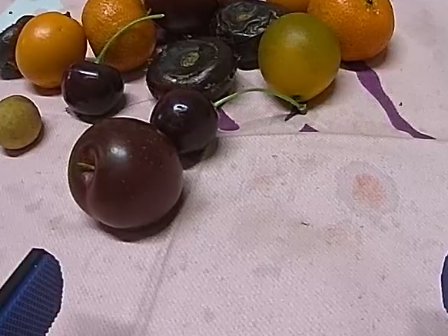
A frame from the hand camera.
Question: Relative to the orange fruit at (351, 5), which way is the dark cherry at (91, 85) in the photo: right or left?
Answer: left

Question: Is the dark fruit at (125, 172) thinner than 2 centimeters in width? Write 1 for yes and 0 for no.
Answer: 0

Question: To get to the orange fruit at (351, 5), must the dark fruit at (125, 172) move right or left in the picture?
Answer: right

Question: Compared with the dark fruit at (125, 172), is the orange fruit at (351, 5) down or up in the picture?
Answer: up

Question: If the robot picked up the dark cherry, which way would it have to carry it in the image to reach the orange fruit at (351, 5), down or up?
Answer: up

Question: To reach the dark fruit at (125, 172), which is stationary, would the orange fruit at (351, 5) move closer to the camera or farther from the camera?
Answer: closer

